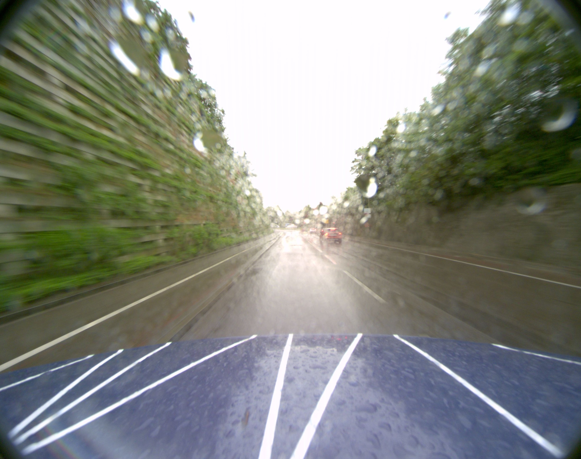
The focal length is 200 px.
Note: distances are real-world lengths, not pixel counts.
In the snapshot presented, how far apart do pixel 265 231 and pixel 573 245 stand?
38.4 metres

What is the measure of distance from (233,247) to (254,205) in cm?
2407

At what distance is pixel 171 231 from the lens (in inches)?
400

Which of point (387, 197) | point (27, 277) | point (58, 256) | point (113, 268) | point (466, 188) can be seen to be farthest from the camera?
point (387, 197)

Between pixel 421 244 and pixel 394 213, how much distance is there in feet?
20.3

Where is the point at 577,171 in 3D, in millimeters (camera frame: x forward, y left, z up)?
(6548, -9185, 1938)

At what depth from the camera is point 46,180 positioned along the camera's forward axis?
16.6 feet

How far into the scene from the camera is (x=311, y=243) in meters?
21.7

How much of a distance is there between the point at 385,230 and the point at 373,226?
435cm

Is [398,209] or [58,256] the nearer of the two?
[58,256]

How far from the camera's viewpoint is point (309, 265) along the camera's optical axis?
912 cm

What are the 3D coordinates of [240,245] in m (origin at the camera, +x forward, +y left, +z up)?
(17.82, 4.49, -1.15)

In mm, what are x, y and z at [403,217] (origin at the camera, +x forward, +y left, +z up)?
(17215, -9468, 1192)

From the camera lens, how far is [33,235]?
4617 millimetres

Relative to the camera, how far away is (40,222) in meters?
4.81

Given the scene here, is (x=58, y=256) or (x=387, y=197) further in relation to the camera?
(x=387, y=197)

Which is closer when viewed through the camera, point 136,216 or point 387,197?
point 136,216

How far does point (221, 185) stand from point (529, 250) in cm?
2110

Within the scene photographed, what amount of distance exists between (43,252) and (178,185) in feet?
26.5

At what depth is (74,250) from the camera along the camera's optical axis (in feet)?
14.7

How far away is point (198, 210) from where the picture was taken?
13.4 metres

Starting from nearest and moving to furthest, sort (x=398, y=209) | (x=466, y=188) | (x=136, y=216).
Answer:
(x=136, y=216) → (x=466, y=188) → (x=398, y=209)

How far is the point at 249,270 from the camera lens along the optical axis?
813cm
